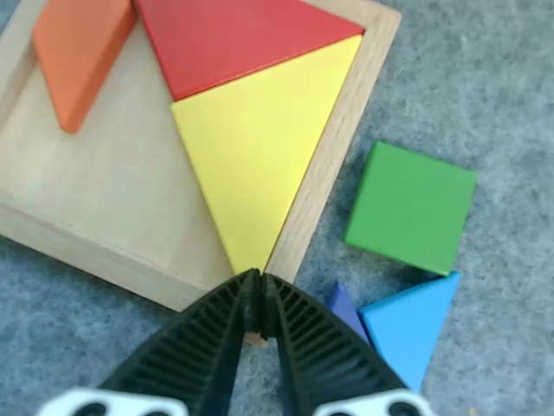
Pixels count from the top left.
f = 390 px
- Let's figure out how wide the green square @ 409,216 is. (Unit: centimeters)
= 3.5
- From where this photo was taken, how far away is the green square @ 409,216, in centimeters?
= 12.6
